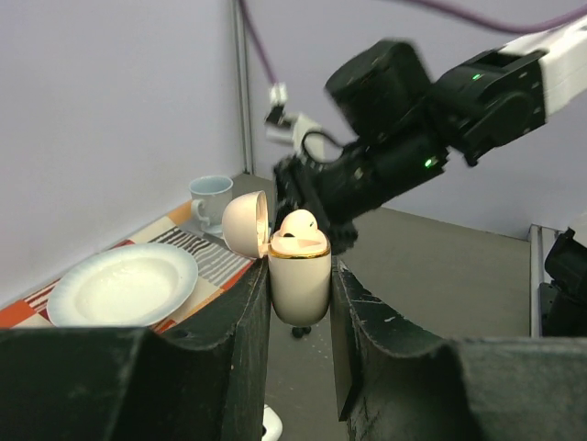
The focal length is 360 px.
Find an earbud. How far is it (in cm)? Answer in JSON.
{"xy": [300, 224], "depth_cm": 12.4}
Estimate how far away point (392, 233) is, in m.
0.730
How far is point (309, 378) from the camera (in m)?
0.440
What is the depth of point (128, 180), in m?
0.724
